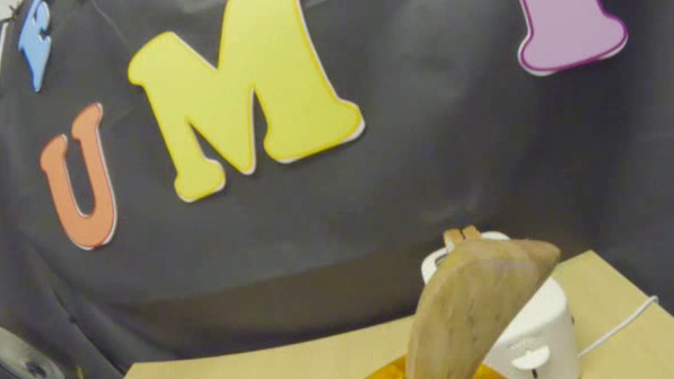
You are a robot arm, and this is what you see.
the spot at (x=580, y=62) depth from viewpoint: 35.8 centimetres
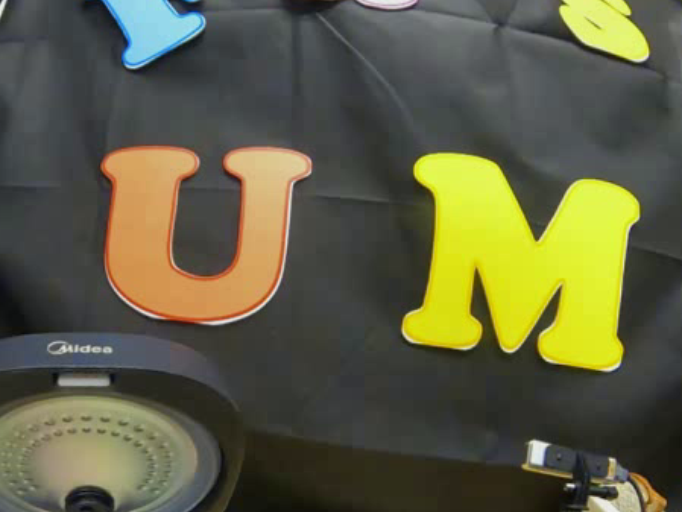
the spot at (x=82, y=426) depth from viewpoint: 25.3 centimetres
